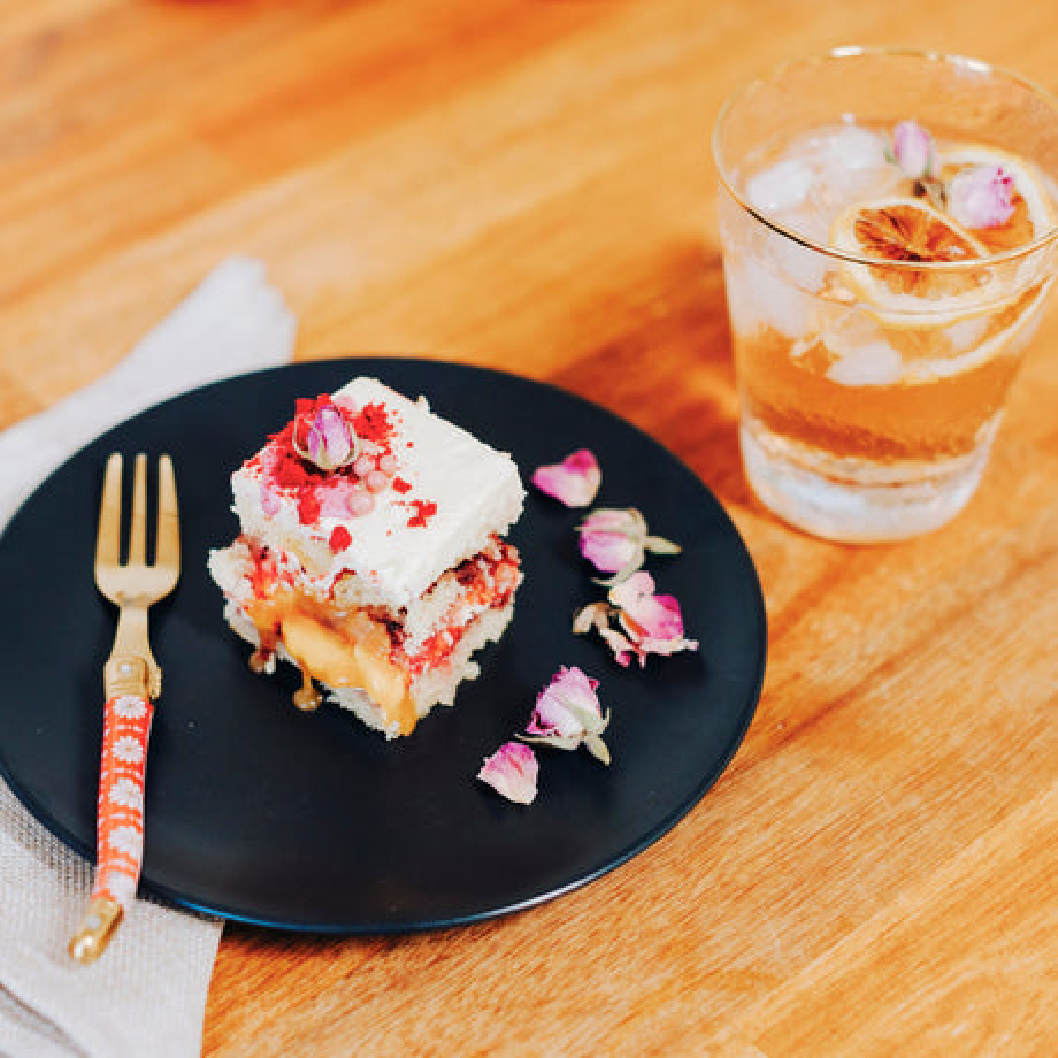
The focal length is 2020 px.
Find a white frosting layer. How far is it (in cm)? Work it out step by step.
Location: (394, 520)
Endpoints: (247, 534), (520, 481)
Size in the image = sqrt((520 - 247)^2 + (534 - 481)^2) = 278 px
Physical size ≈ 7.1 cm
Depth = focal length * physical size / size in the image = 2020 * 7.1 / 278 = 51.6 cm
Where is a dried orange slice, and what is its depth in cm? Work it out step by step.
Location: (909, 258)
Endpoints: (838, 217), (983, 307)
Size in the image = sqrt((983 - 838)^2 + (307 - 217)^2) = 171 px
Physical size ≈ 4.5 cm
Depth = focal length * physical size / size in the image = 2020 * 4.5 / 171 = 53.2 cm
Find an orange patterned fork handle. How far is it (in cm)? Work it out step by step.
Location: (118, 803)
Endpoints: (95, 957), (134, 656)
Size in the image = sqrt((134 - 95)^2 + (957 - 656)^2) = 304 px
Physical size ≈ 7.2 cm
Depth = focal length * physical size / size in the image = 2020 * 7.2 / 304 = 47.8 cm
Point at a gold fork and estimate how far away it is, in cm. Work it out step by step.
Location: (125, 688)
Endpoints: (93, 960), (143, 458)
Size in the image = sqrt((143 - 93)^2 + (960 - 458)^2) = 504 px
Physical size ≈ 12.4 cm
Depth = focal length * physical size / size in the image = 2020 * 12.4 / 504 = 49.7 cm
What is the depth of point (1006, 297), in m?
0.53
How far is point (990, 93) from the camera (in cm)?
58.9
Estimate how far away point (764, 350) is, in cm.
56.2
